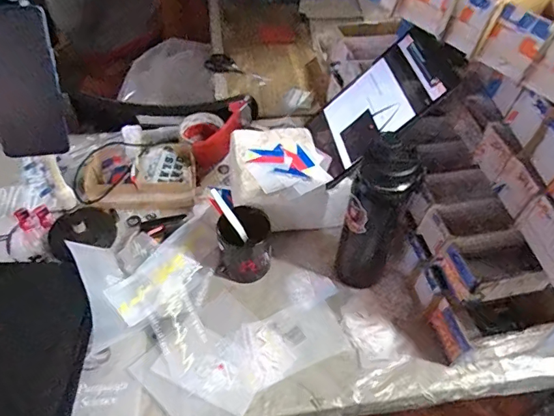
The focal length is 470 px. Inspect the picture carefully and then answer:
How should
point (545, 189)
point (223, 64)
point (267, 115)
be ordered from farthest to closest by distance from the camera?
point (223, 64) → point (267, 115) → point (545, 189)

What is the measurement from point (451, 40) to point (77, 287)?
0.630 metres

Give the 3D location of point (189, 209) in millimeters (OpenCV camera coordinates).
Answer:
(-157, 3, 841)

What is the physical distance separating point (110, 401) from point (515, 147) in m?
0.629

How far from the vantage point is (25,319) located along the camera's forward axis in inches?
27.22

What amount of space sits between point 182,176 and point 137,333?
302 millimetres

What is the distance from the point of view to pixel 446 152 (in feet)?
2.468

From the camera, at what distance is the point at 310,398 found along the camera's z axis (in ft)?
2.091

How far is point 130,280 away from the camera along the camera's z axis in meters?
0.719

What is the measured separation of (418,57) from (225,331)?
504mm

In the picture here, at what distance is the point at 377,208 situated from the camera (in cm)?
61.5

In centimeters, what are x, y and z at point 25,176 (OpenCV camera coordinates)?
(-48.9, -6.1, 91.2)

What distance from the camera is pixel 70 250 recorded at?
72.8 centimetres

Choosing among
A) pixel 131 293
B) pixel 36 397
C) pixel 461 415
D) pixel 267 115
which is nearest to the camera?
pixel 36 397

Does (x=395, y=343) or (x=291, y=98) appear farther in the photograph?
(x=291, y=98)

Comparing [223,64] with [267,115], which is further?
[223,64]

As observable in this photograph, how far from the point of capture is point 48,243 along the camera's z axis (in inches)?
31.47

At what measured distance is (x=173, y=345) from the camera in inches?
26.64

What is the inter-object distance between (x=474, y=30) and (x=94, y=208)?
0.656 m

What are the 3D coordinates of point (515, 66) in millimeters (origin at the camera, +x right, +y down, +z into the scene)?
(290, -173, 572)

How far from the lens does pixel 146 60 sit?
4.123 feet

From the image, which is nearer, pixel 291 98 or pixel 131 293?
pixel 131 293

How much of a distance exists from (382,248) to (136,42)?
8.014 feet
